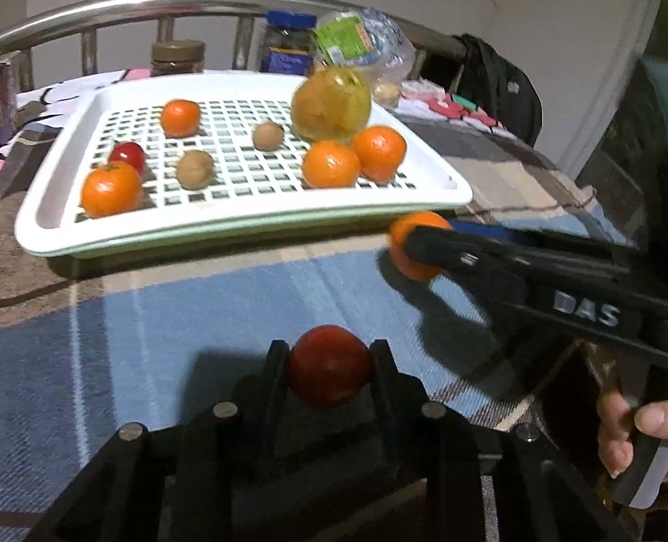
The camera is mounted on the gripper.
Along the camera's viewing axis, the red round fruit located at (328,367) is 101 mm out.
The scene depth at the spot at pixel (227,27) is 416 mm.
In this photo, of the spot at pixel (315,81) and the spot at pixel (178,174), the one closer to the camera is the spot at pixel (178,174).
Along the camera's viewing axis, the spot at pixel (333,259) is 195 mm out.
By my estimate, the spot at pixel (336,474) is 114 mm from the camera.
